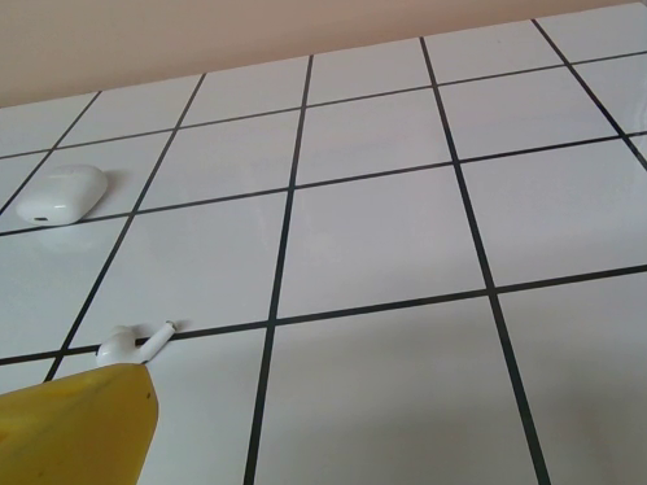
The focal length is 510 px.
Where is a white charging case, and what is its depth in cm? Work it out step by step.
Pixel: (61, 195)
Opposite edges: (21, 195), (101, 195)
Apparent size = 101 − 21 = 80 px
Physical size ≈ 4.9 cm
Depth = focal length × physical size ÷ apparent size = 510 × 4.9 ÷ 80 = 31.2 cm
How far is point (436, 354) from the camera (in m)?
0.206
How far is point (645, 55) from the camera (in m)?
0.373
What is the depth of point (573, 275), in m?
0.227
